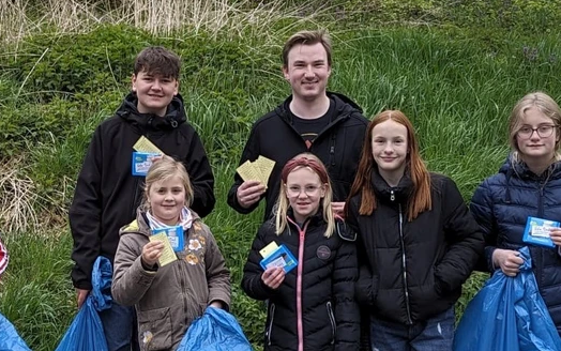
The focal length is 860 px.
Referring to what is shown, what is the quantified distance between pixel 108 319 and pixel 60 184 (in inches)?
97.3

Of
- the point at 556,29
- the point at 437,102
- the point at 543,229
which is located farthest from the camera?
the point at 556,29

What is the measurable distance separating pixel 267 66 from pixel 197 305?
4.35 m

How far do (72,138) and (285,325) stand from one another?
346 cm

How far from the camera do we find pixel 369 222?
12.6 ft

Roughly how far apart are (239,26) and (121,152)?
4.67 m

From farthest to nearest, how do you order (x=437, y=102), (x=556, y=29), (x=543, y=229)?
1. (x=556, y=29)
2. (x=437, y=102)
3. (x=543, y=229)

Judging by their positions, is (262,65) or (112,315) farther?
(262,65)

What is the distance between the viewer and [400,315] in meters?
3.71

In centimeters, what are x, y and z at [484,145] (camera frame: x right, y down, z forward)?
(165, -24, 724)

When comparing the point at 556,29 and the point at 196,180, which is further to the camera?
the point at 556,29

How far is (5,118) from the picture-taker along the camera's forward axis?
22.5 ft

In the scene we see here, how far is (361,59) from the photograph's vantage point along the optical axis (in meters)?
8.15

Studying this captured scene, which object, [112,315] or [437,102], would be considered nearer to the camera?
[112,315]

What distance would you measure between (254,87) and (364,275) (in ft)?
13.1

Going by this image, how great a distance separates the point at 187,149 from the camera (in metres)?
4.22

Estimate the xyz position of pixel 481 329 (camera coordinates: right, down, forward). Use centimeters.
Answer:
(86, 67, 381)

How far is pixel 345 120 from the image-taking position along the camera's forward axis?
163 inches

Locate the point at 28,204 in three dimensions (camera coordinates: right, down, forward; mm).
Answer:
(-1840, 213, 6107)

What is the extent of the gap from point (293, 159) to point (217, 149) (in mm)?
2931

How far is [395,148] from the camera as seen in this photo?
3797 mm

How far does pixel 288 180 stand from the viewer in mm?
3782

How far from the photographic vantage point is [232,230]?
5793 mm
